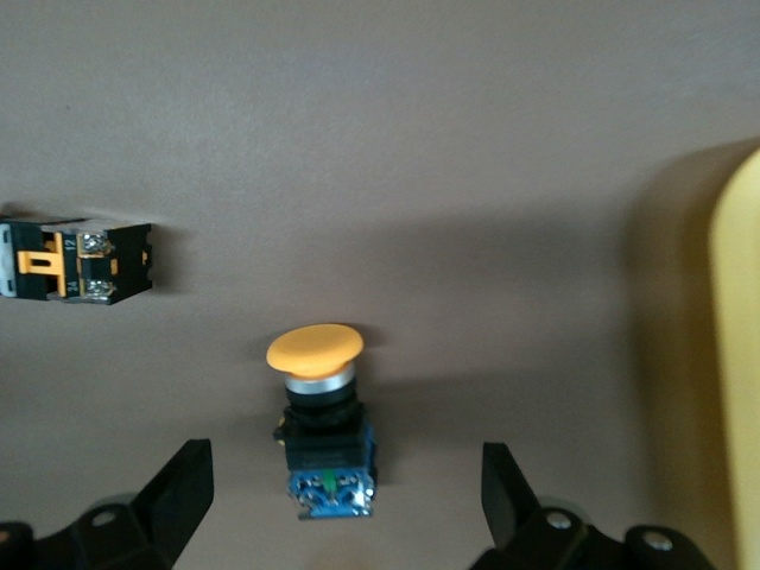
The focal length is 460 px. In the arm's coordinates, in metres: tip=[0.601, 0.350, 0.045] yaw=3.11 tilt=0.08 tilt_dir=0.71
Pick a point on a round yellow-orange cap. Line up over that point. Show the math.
Round yellow-orange cap: at (312, 353)
Where the gripper would land: (358, 427)
Gap right in the picture ≈ -0.017 m
Gap up in the picture ≈ 0.030 m
Picture right, in the arm's axes = (cos(yaw), sin(yaw)) = (cos(3.11), sin(3.11)) = (-1.000, 0.032)
Picture up, in the arm's axes = (-sin(yaw), cos(yaw)) = (-0.032, -1.000)
Move = gap right × picture right + gap up × picture up = -0.017 × (-1.000, 0.032) + 0.030 × (-0.032, -1.000) = (0.016, -0.031) m
Goal = tip + move = (0.601, 0.350) + (0.016, -0.031) = (0.617, 0.319) m
Distance to move = √(0.016² + (-0.031)²) = 0.035 m
Lined up already (within 0.02 m)? 0.035 ≥ 0.02, so no
